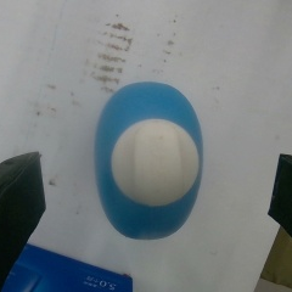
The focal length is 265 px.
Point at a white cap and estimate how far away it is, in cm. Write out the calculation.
Position in the image: (155, 161)
Endpoints: (113, 148), (197, 176)
Apparent size = sqrt((197 - 113)**2 + (176 - 148)**2) = 89 px
True size ~ 3.2 cm
Depth = focal length * true size / apparent size = 265 * 3.2 / 89 = 9.5 cm
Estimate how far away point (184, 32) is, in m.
0.275
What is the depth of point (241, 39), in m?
0.276
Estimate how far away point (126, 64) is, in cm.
27.7
